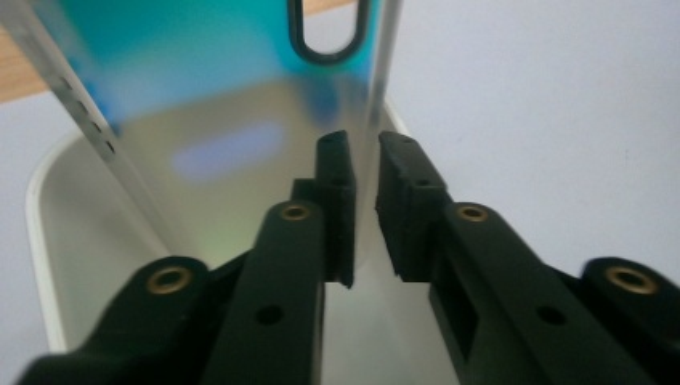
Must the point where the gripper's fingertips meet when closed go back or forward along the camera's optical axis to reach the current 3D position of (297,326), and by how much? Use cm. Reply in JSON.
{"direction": "back", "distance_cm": 5.5}

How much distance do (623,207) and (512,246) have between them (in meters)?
0.183

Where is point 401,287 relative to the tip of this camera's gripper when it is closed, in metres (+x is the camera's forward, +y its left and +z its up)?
(0.062, -0.025, -0.051)

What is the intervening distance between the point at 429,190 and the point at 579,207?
162 millimetres

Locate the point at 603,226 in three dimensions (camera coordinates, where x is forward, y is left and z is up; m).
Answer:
(0.195, -0.149, -0.019)

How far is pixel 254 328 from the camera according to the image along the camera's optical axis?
0.171 ft

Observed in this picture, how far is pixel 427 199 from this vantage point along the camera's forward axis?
0.279ft

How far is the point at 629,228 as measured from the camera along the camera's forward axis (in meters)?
0.196

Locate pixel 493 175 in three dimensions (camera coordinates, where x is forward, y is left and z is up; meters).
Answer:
(0.200, -0.088, 0.010)

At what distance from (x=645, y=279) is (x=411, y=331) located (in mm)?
114

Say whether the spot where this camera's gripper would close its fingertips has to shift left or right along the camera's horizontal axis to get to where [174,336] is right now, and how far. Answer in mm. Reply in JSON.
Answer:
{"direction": "left", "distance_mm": 30}

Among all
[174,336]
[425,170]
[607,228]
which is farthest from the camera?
[607,228]

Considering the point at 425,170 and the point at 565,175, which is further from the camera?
the point at 565,175

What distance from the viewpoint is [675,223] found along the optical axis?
0.199m

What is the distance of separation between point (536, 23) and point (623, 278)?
23.8 cm

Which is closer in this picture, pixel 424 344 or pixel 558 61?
pixel 424 344

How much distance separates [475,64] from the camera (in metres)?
0.226

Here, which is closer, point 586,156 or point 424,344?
point 424,344

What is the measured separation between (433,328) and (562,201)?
10.9 centimetres

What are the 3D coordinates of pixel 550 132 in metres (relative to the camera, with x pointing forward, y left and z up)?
(0.213, -0.130, 0.037)

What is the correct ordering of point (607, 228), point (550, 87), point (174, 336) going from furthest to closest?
point (550, 87)
point (607, 228)
point (174, 336)

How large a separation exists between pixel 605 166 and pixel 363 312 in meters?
0.171

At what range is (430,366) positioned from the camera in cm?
15.8

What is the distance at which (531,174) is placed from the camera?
7.97 inches

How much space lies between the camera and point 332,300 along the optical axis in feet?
0.551

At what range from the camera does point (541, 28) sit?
241 mm

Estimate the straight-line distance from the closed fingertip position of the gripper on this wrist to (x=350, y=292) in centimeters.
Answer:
8.2
